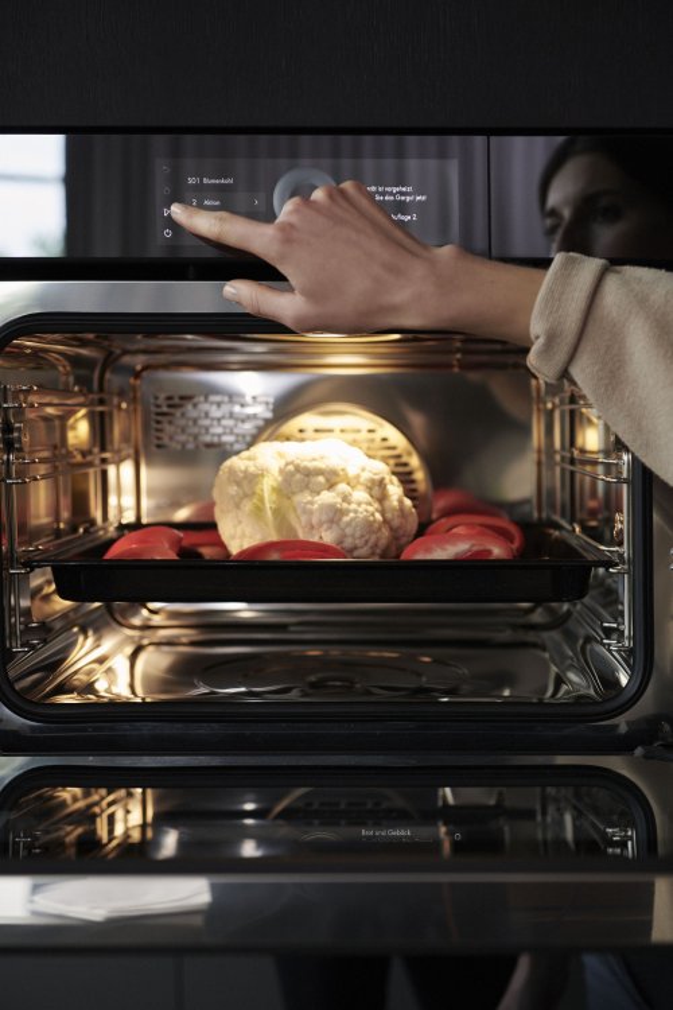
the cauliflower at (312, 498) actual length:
0.2 m
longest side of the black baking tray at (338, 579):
0.4 m
